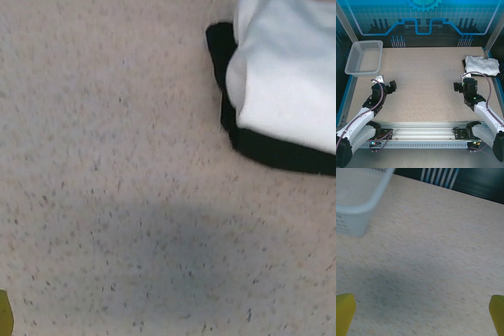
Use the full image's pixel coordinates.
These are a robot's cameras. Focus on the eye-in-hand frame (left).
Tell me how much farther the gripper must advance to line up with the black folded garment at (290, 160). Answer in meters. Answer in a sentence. Along where the gripper points, the separation between its tips and the black folded garment at (290, 160) is 0.17 m.
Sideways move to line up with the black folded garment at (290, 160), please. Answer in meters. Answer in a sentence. The off-center distance of the black folded garment at (290, 160) from the gripper centerline is 0.08 m right.
